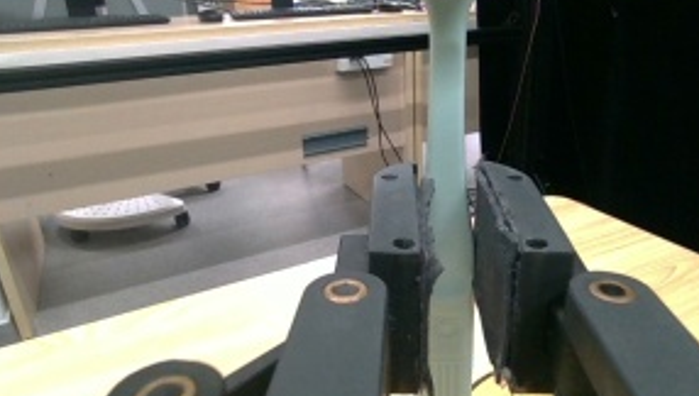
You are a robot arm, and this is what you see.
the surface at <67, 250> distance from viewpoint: 1.99m.
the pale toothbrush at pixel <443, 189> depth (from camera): 0.10m.
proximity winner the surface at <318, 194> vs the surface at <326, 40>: The surface at <326, 40>.
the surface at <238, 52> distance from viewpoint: 1.14m.
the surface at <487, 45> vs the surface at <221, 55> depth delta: 0.35m.
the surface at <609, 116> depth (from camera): 1.42m.
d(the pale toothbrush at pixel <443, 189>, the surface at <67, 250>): 2.16m.
